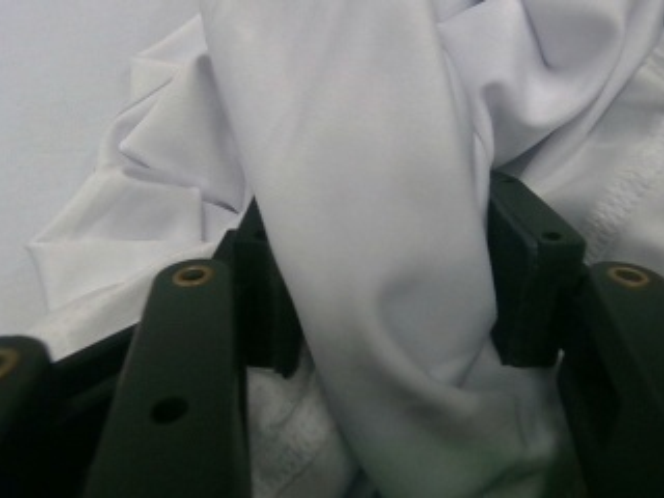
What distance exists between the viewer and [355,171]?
0.263ft

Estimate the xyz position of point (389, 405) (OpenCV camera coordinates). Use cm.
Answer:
(1.0, 2.8, 7.9)

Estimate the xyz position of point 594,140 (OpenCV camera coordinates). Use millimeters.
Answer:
(65, -27, 107)

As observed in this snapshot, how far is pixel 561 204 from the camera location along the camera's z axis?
10.5cm

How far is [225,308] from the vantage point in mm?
70

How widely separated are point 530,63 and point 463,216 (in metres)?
0.048

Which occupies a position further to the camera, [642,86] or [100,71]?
[100,71]

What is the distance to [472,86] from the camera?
9.9 centimetres

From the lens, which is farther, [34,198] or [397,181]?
[34,198]

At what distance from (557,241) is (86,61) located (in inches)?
5.82

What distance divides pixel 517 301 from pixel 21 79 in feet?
0.517

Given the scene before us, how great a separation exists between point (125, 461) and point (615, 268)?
0.262ft

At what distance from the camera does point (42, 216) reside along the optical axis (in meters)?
0.131

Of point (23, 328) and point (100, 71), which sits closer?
point (23, 328)

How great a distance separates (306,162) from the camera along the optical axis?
81 millimetres

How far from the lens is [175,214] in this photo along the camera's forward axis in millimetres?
116

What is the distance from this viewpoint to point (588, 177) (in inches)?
4.10
